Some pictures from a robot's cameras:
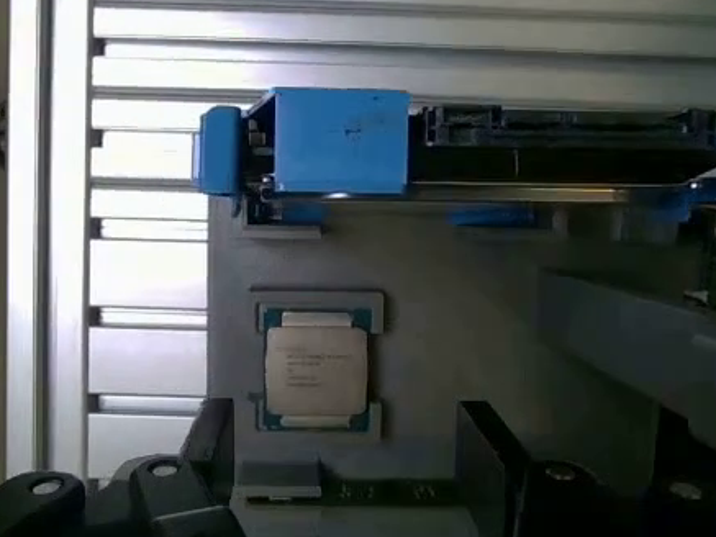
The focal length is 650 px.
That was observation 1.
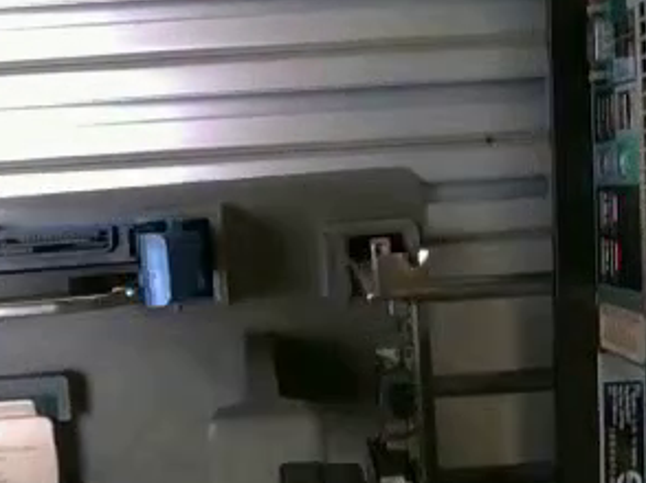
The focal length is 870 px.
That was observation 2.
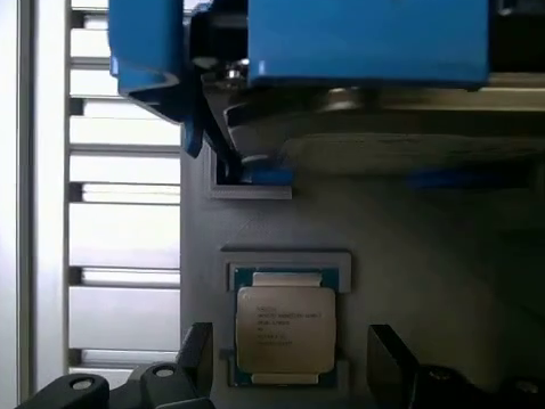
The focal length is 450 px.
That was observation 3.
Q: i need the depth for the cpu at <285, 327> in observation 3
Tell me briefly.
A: About 0.189 m.
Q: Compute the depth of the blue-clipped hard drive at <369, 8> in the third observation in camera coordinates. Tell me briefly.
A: Close to 0.047 m.
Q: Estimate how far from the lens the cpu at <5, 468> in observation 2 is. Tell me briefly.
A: Around 0.319 m.
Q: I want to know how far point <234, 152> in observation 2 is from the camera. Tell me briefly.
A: 0.346 m from the camera.
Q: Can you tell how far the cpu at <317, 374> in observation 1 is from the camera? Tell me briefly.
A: Maybe 0.267 m.
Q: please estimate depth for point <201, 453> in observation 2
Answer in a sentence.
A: The camera is 0.339 m from point <201, 453> in observation 2.
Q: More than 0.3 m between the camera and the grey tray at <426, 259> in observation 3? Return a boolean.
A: false
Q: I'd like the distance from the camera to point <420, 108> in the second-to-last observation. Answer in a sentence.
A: Point <420, 108> in the second-to-last observation sits about 0.352 m away.
